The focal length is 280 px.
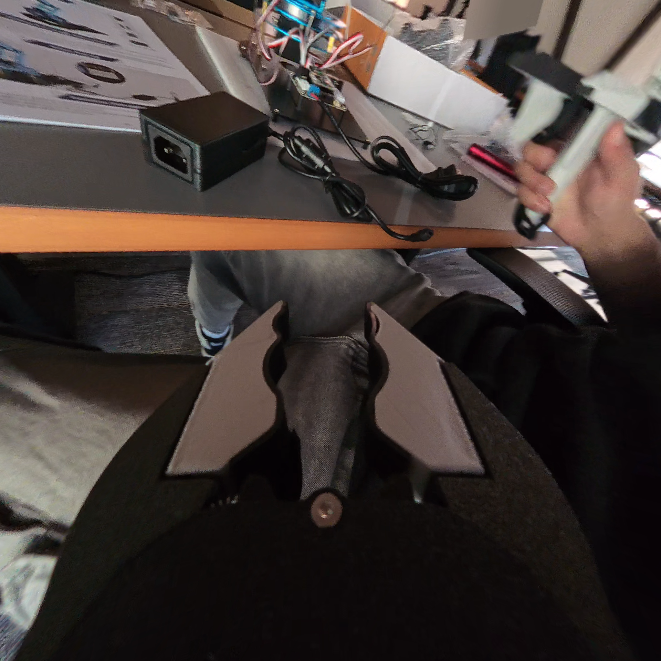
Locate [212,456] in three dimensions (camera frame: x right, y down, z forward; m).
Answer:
(-0.027, 0.029, 0.065)

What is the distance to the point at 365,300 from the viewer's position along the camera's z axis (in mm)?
338

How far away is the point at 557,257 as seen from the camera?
8.355 feet

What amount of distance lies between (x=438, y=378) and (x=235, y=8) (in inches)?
35.23

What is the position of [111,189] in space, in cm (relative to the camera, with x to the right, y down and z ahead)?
(-13.8, -8.9, 17.4)

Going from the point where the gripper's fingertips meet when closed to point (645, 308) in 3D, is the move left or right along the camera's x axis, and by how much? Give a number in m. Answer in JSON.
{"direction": "right", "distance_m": 0.344}

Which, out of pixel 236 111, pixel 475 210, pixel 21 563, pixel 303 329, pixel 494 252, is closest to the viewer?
pixel 21 563

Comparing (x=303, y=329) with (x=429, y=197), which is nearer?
(x=303, y=329)

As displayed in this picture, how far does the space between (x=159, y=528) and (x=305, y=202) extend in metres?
0.24

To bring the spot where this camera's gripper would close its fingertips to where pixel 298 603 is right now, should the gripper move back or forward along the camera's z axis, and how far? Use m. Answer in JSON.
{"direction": "back", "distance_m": 0.112}

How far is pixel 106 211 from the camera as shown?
16.4 cm

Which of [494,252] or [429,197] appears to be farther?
[494,252]

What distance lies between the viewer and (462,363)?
0.819 feet

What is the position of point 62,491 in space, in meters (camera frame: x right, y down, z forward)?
(-0.165, 0.100, 0.171)

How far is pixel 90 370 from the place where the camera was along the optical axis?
0.22 metres

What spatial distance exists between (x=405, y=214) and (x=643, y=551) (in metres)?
0.30

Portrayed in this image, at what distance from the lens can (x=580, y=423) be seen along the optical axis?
7.98 inches

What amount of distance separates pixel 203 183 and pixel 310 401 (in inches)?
7.30

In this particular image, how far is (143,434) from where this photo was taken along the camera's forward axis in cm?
6.9

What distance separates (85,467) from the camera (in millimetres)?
177

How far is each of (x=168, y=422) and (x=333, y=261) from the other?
0.29 meters

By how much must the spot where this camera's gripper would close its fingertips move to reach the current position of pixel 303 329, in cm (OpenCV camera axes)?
(-3.1, 1.3, 16.3)

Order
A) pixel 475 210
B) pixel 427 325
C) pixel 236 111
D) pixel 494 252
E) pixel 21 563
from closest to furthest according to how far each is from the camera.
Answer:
pixel 21 563 → pixel 236 111 → pixel 427 325 → pixel 475 210 → pixel 494 252

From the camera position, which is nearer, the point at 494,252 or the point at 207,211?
the point at 207,211

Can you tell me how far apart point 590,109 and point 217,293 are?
20.91 inches

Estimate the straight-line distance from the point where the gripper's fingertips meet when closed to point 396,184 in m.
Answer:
0.26

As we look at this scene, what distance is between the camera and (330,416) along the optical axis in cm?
23.6
